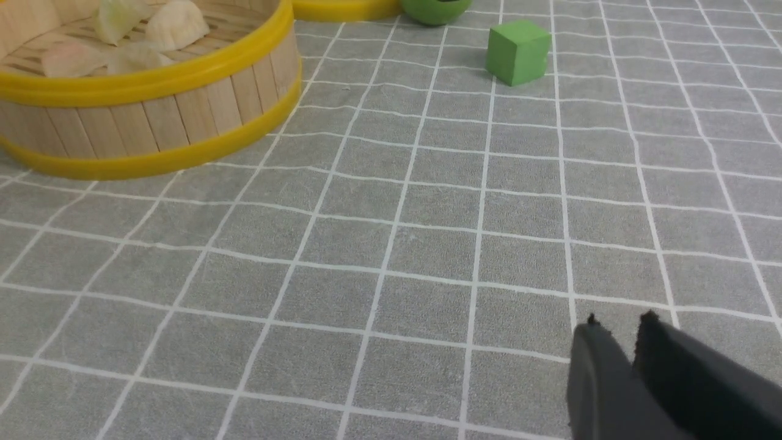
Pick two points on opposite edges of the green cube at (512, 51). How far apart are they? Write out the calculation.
Actual size ≈ 4.6 cm
Endpoints: (488, 49), (547, 56)
Size in pixels = sqrt((547 - 488)^2 + (56 - 49)^2) = 59 px
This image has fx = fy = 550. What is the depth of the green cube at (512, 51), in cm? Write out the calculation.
Distance = focal length * actual size / size in pixels = 550 * 4.6 / 59 = 42.9 cm
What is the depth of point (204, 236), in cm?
31.2
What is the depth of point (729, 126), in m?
0.394
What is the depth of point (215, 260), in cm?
29.8
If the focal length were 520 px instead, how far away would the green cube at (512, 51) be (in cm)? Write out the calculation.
Distance = focal length * actual size / size in pixels = 520 * 4.6 / 59 = 40.5 cm
